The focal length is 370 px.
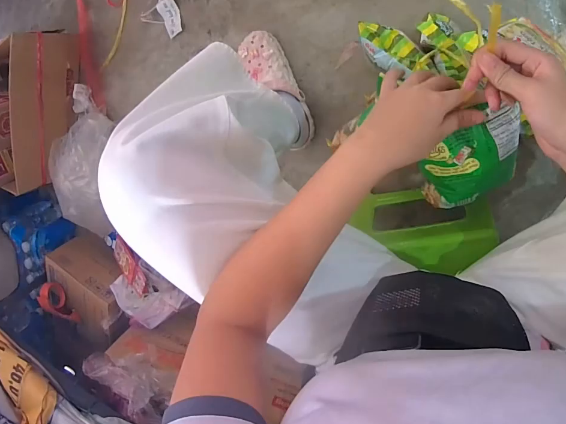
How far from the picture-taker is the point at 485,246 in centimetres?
50.2

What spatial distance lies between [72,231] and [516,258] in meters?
1.198

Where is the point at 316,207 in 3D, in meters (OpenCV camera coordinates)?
(0.030, -0.004, 0.327)

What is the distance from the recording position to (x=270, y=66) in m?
0.697

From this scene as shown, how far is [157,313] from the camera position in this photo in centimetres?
92.3

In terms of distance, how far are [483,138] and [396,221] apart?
0.461m

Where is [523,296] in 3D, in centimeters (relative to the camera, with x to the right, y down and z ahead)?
(27.3, 10.4, 35.3)

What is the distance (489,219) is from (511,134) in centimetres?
23.8

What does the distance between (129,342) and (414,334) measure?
0.825 metres

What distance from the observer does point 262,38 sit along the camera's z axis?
2.255 feet

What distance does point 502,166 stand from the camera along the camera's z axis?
37.6 cm

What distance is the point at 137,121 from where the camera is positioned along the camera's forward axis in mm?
370

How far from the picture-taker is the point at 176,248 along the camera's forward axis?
36.3 centimetres

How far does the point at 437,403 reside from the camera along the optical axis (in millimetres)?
193

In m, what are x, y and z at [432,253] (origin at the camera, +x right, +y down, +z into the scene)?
(0.226, 0.066, 0.528)

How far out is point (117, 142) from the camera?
13.91 inches
